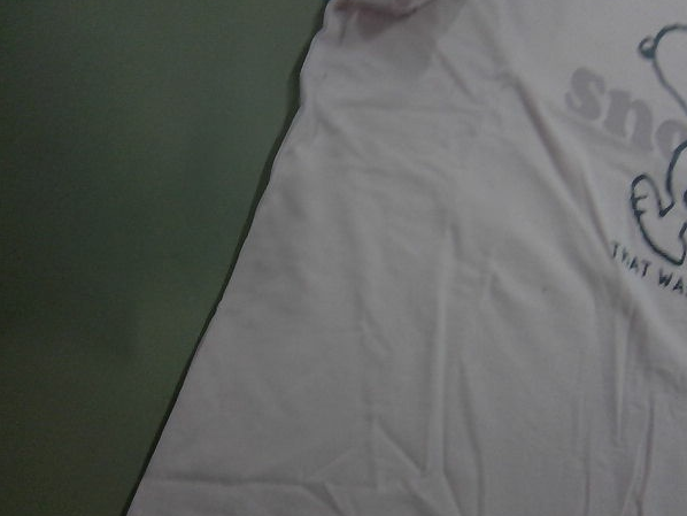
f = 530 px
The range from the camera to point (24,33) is 24.2 cm.
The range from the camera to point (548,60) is 31.7 cm.
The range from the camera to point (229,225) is 25.7 cm.
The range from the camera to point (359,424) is 26.3 cm.
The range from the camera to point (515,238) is 29.8 cm.
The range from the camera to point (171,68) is 25.8 cm.
